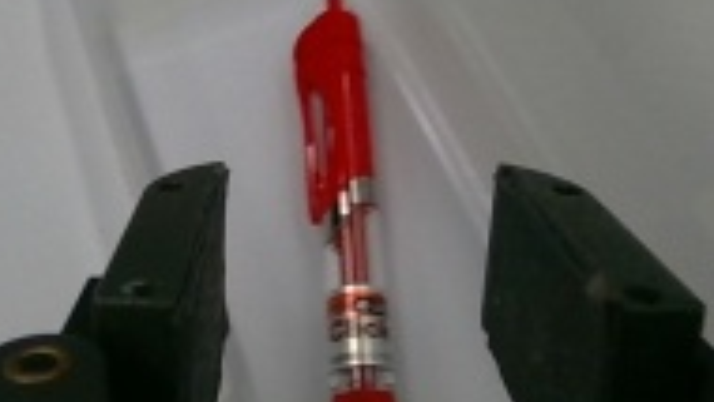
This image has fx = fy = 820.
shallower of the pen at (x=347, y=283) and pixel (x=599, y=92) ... pen at (x=347, y=283)
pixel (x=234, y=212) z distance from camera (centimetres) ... 17.3
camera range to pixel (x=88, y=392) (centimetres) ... 6.7
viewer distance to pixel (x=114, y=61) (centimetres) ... 19.1
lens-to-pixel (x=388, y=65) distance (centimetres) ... 18.8
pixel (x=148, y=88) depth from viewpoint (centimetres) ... 18.7
